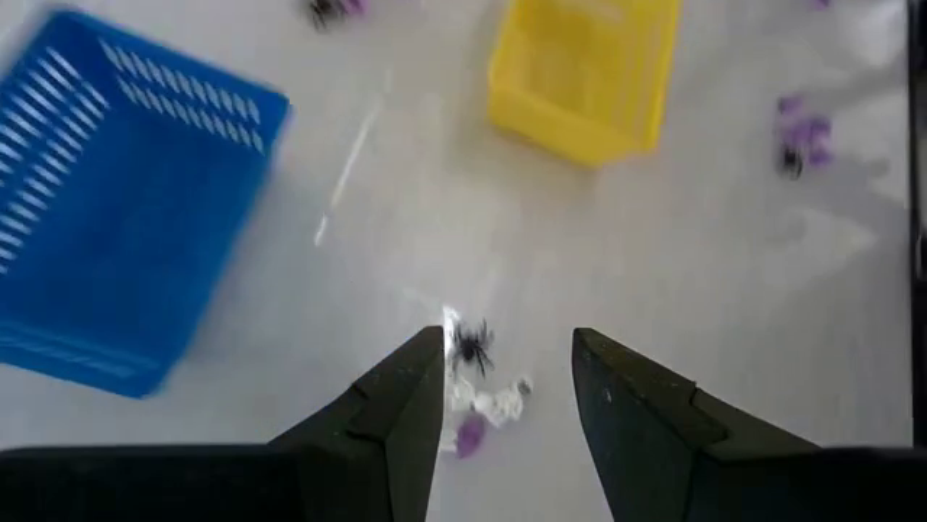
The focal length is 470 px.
1. Quick one: depth of the black plastic spider at (471, 341)?
[A] 29 centimeters
[B] 3 centimeters
[C] 14 centimeters
[D] 6 centimeters
A
2. Does reaching the blue basket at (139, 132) mean moving the hand left or right?
[A] right
[B] left
B
3. Checking: how far is the blue basket from my camera right now?
[A] 67 centimeters
[B] 42 centimeters
[C] 26 centimeters
C
